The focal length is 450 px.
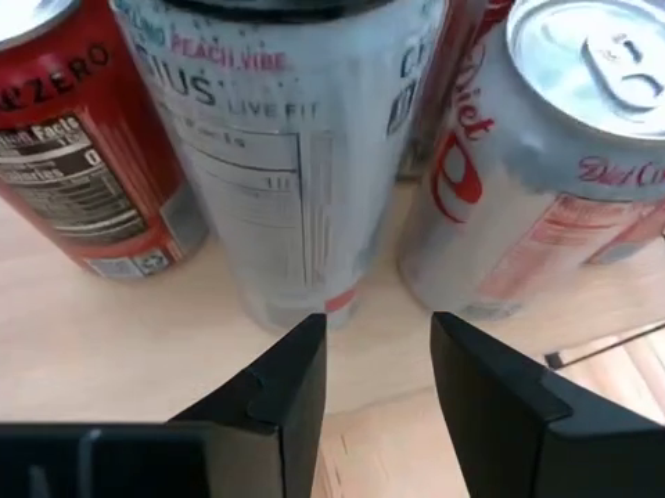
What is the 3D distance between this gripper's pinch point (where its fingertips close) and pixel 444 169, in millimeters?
56

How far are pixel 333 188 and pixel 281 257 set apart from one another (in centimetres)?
3.5

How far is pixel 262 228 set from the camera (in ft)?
0.388

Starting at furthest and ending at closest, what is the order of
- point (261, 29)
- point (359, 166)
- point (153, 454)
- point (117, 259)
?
point (117, 259) → point (359, 166) → point (261, 29) → point (153, 454)

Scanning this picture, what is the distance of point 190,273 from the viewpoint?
0.698 feet

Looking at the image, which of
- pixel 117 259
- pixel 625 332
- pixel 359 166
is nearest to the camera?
pixel 359 166

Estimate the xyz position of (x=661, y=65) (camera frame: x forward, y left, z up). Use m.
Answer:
(0.109, -0.082, 0.046)

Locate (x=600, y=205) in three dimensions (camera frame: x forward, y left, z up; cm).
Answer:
(11.3, -6.9, 1.1)

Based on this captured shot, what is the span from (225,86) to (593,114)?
8.3 centimetres

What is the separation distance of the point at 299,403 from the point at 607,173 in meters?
0.090

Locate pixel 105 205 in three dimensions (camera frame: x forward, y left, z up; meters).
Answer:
(0.149, 0.075, 0.014)

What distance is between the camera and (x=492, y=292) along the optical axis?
0.170m

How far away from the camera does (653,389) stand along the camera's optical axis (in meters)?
0.339

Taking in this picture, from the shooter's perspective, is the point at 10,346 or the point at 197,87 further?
the point at 10,346

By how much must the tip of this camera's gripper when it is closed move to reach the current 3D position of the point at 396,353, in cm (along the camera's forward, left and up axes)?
(9.2, -1.7, -2.8)

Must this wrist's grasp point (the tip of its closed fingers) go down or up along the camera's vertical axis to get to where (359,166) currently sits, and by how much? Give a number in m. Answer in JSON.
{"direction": "up", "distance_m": 0.038}

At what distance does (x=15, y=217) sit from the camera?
0.220 metres

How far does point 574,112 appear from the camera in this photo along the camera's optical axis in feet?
0.332

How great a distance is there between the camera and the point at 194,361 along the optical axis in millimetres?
195

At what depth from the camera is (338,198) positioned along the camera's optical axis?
0.359ft

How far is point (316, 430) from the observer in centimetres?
8.6

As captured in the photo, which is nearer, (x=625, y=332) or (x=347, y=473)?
(x=625, y=332)

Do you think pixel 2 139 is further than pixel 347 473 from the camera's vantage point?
No

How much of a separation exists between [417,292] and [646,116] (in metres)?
0.117

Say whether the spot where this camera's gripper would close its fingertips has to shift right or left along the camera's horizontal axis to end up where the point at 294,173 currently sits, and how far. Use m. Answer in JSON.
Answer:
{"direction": "left", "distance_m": 0.021}

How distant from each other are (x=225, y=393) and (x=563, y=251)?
112mm

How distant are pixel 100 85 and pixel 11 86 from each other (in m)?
0.019
